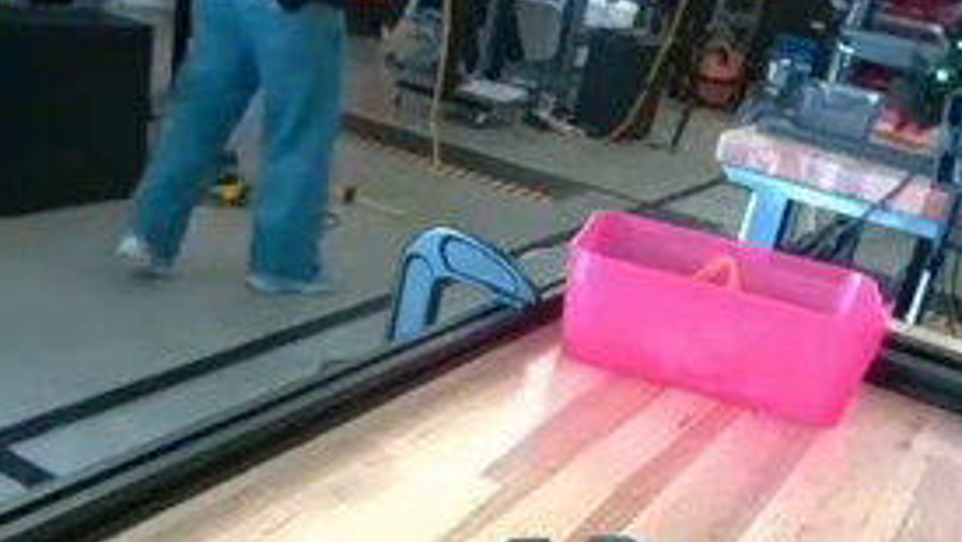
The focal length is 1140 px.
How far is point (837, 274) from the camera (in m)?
0.733
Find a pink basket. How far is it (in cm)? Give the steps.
Pixel: (743, 323)
Edges: (567, 279), (872, 357)
Apparent size = sqrt((872 - 567)**2 + (357 - 279)**2) = 315 px
Physical size ~ 17.7 cm
Depth = focal length * physical size / apparent size = 1140 * 17.7 / 315 = 64.1 cm
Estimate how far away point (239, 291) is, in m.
3.134
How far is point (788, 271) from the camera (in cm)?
74.0
